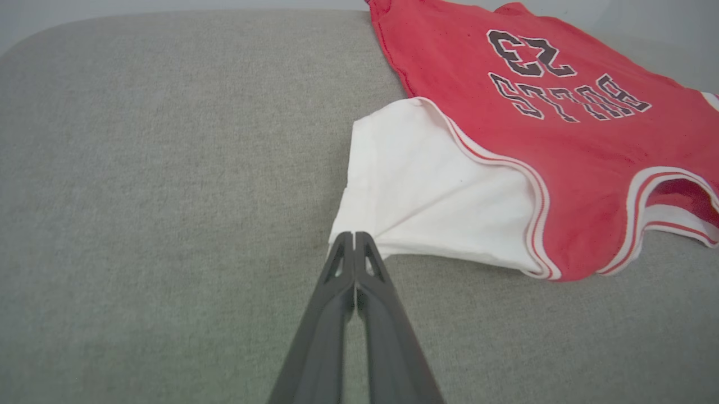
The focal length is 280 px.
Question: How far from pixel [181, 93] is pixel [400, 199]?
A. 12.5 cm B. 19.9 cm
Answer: B

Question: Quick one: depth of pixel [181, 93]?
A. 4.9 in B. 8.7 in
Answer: B

